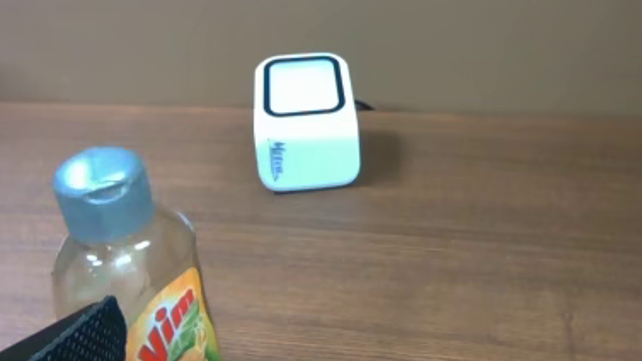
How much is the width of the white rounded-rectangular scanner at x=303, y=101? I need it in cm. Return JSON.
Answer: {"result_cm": 8.8}
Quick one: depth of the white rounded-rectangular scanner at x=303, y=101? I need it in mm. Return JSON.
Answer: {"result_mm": 499}
